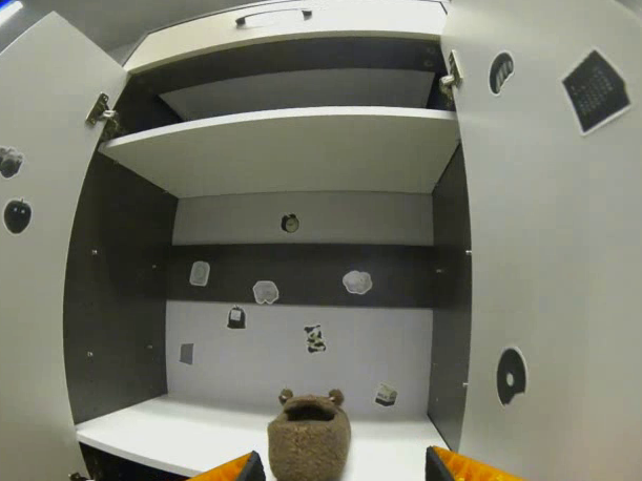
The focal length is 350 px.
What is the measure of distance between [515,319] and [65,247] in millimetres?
518

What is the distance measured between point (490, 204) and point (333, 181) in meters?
0.36

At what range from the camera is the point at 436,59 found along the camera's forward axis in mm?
435

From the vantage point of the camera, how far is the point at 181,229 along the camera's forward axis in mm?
647

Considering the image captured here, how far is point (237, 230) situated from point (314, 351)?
0.958ft

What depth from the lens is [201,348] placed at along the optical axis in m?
0.57

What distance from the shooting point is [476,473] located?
0.09m

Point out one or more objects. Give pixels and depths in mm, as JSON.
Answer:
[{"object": "back panel", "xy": [295, 340], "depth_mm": 555}]

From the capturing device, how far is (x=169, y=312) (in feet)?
1.97

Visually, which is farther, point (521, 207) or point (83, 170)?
point (83, 170)

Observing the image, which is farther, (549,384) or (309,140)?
(309,140)

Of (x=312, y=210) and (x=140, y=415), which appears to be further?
(x=312, y=210)

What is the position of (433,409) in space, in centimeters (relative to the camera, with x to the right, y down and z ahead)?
(18.1, 30.1, 45.1)

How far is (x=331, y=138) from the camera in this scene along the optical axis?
442 millimetres

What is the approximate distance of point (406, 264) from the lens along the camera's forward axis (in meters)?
0.57

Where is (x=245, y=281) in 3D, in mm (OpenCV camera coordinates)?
(-139, 83, 597)

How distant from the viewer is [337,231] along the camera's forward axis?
602 mm

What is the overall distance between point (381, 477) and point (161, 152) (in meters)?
0.59
